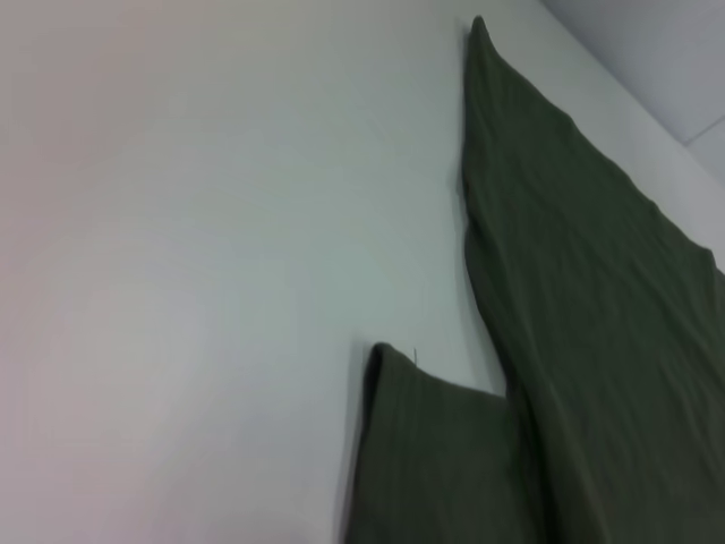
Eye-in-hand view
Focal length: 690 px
### Now find how far the spot at (x=385, y=190) is from the sleeve seen at (x=436, y=465). In cm, please.
roughly 15.0 cm

### Now find how far the spot at (x=170, y=263) is from the spot at (x=105, y=525). In cm, please.
roughly 8.9 cm

### Now find how far the spot at (x=555, y=254) is from the spot at (x=547, y=373). In cm, please.
roughly 12.5 cm

